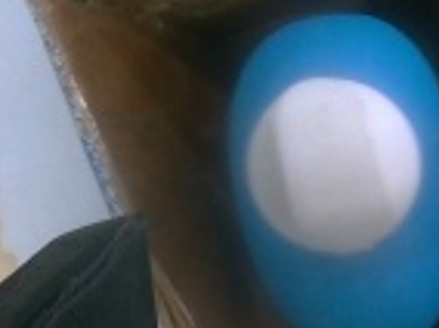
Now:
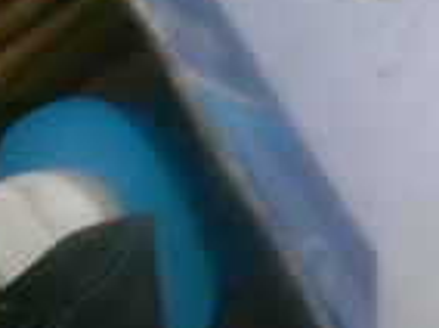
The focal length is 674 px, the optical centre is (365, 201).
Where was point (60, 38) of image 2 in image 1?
out of view
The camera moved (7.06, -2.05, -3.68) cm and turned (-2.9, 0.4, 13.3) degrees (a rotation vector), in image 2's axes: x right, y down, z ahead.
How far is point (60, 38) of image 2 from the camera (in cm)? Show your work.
In image 1: out of view, so can't triangulate
Depth by eye ≈ 25.0 cm
